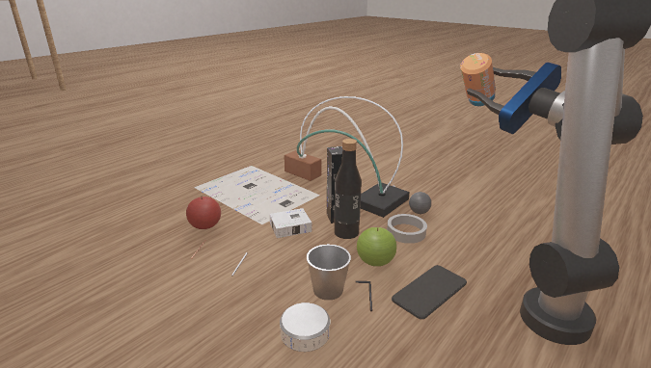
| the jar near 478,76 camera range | 878 mm. |
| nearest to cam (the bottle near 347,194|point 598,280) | Point 598,280. |
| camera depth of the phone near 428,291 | 832 mm. |
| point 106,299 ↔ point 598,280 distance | 857 mm. |
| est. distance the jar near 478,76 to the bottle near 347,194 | 362 mm. |
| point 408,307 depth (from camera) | 791 mm. |
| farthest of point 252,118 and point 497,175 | Point 252,118. |
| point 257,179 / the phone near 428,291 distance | 643 mm. |
